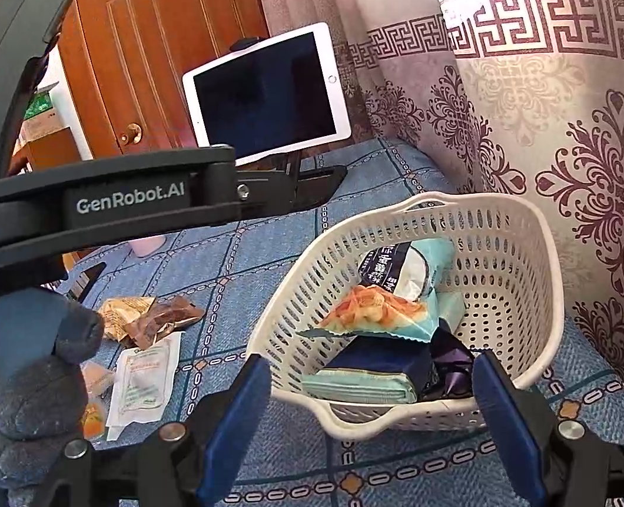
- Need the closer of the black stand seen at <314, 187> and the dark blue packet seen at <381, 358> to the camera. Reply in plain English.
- It's the dark blue packet.
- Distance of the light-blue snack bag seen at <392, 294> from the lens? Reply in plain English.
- Roughly 20.9 cm.
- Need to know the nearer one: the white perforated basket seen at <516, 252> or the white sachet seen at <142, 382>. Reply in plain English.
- The white perforated basket is nearer the lens.
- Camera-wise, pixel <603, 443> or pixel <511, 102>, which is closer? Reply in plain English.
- Going with pixel <603, 443>.
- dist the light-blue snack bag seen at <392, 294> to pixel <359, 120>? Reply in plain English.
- approx 56.6 cm
